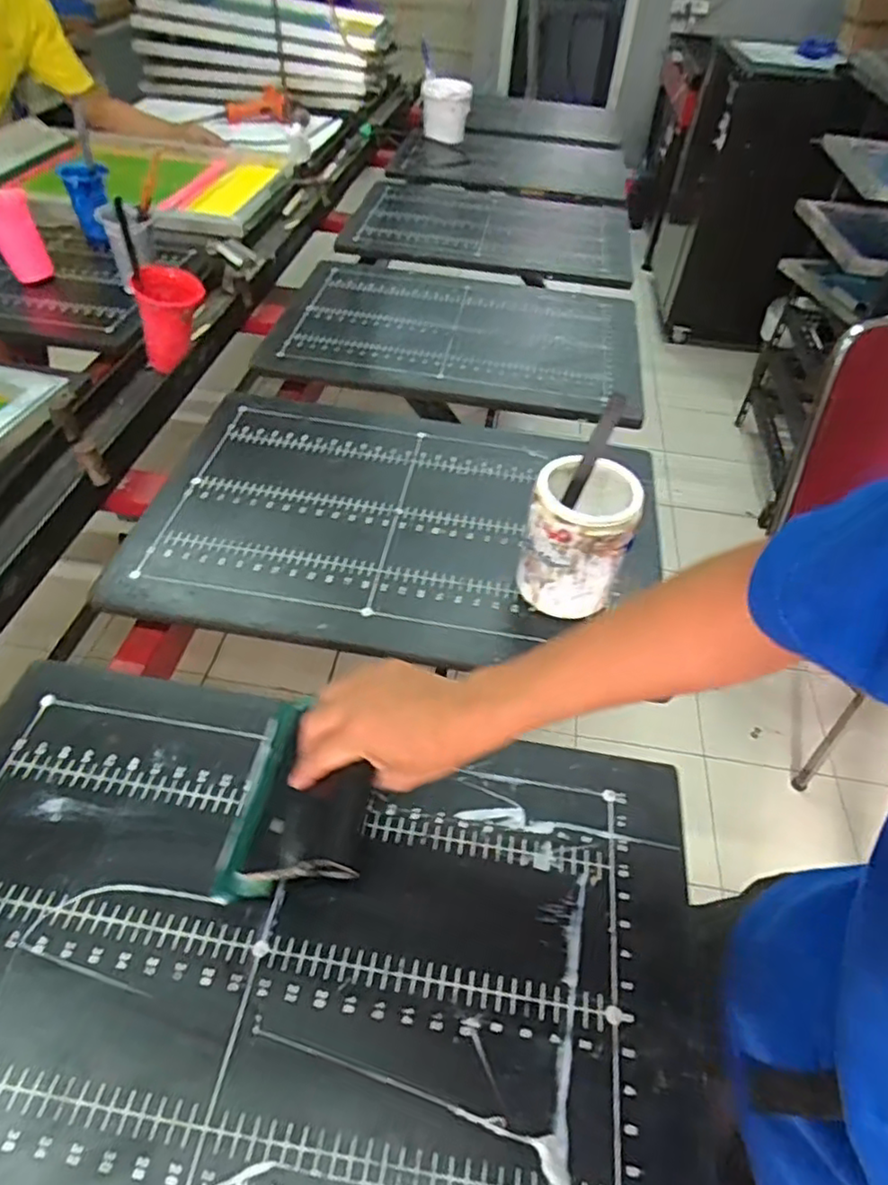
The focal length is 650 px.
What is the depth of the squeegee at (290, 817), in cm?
51.1
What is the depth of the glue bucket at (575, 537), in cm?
65.4
